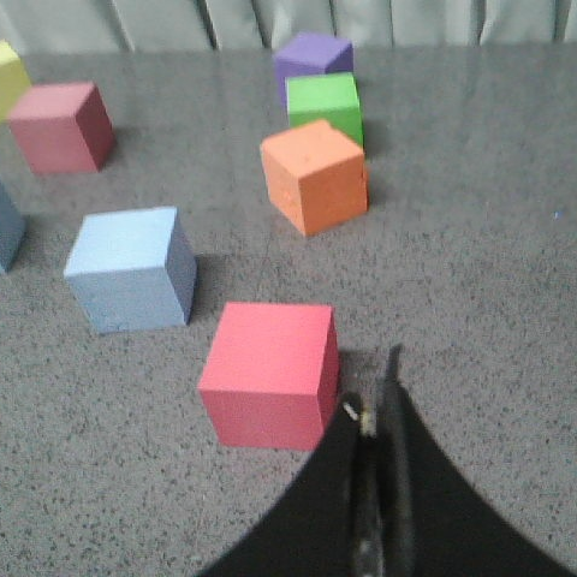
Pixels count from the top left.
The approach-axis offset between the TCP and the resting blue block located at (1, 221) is 34 cm.
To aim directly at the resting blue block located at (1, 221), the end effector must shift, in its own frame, down.
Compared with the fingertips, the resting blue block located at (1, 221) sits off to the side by 28 cm left.
